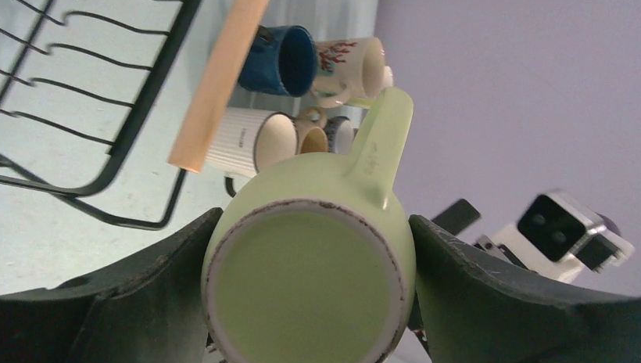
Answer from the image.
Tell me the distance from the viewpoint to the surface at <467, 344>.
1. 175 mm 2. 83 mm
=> 2. 83 mm
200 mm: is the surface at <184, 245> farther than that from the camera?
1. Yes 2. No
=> 2. No
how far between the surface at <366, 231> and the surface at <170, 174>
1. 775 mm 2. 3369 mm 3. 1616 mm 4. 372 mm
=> 4. 372 mm
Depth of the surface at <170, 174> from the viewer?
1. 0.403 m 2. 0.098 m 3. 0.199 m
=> 1. 0.403 m
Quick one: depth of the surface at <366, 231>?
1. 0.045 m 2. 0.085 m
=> 2. 0.085 m
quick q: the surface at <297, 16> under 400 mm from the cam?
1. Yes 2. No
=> 2. No
